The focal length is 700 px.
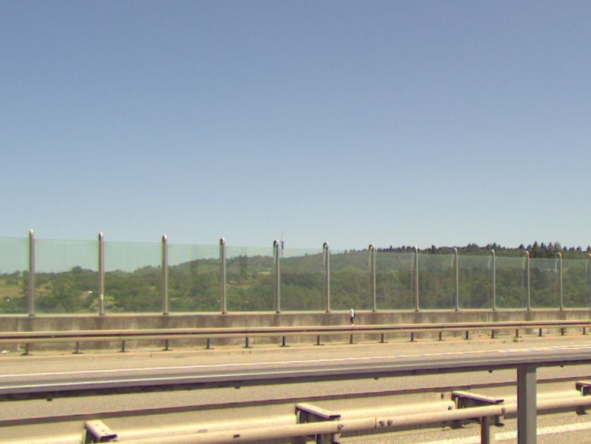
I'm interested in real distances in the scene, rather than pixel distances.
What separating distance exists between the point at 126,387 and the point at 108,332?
9.81 metres

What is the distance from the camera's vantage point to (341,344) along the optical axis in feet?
78.1

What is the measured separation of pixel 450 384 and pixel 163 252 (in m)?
14.0

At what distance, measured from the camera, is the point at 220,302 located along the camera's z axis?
79.5 feet

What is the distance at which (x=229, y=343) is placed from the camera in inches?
899

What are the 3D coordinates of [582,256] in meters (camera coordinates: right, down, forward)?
(13.75, 1.52, 32.19)

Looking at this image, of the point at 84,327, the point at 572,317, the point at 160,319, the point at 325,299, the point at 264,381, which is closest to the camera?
the point at 264,381

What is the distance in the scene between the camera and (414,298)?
2756cm

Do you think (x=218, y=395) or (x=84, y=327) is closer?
(x=218, y=395)

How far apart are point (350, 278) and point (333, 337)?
123ft

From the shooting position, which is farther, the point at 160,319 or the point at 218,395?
the point at 160,319

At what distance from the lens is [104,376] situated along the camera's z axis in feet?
45.7

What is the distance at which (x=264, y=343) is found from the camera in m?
22.8

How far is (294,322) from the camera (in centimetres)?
2394

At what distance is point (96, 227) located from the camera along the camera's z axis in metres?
22.8

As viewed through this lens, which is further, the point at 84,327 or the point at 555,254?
the point at 555,254

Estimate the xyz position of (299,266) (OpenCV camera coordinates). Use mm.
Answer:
(357, 3751, 60458)

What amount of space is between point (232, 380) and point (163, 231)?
11.3 metres

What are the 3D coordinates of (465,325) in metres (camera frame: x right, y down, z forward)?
(7.08, 4.13, 28.33)

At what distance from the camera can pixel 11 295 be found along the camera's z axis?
21.6 meters

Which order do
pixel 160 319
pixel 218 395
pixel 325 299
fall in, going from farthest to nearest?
pixel 325 299
pixel 160 319
pixel 218 395

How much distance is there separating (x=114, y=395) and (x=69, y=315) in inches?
473

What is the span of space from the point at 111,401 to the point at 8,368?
7275 millimetres
